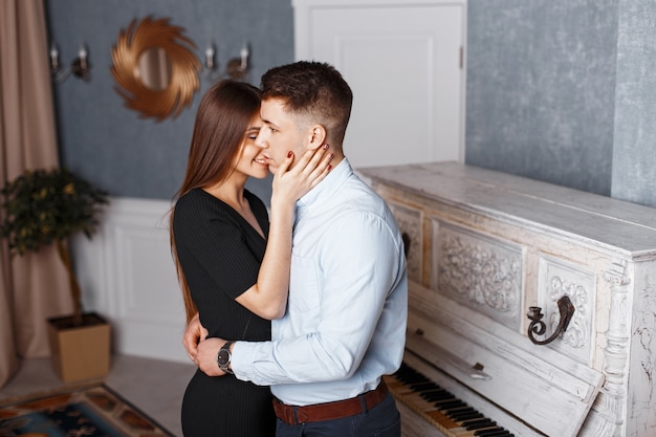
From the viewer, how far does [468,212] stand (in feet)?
8.44

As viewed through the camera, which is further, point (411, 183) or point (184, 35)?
point (184, 35)

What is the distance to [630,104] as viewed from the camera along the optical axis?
2.46 meters

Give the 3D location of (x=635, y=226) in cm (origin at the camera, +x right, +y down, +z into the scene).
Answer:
(79, 2, 215)

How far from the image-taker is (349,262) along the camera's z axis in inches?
66.9

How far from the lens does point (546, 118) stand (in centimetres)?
310

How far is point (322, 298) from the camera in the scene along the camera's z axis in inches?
70.6

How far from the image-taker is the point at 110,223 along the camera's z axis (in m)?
5.13

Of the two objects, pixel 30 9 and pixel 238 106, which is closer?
pixel 238 106

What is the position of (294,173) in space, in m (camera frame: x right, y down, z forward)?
(-0.07, -0.10, 1.81)

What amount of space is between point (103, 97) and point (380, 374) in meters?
3.59

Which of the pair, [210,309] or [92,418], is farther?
[92,418]

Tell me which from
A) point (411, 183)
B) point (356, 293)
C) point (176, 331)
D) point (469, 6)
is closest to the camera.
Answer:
point (356, 293)

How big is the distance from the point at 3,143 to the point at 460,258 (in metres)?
3.23

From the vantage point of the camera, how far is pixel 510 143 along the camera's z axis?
3.28 m

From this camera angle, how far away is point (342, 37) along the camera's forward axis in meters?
4.31

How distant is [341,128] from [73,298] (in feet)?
11.2

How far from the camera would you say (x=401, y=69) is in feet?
14.0

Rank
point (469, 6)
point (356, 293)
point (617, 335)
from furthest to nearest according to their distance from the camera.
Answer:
point (469, 6)
point (617, 335)
point (356, 293)

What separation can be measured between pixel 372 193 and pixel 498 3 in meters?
1.77

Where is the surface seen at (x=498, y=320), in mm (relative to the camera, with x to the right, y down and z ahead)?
(518, 309, 2527)

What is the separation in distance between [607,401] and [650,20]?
1078mm

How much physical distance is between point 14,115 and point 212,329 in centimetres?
318
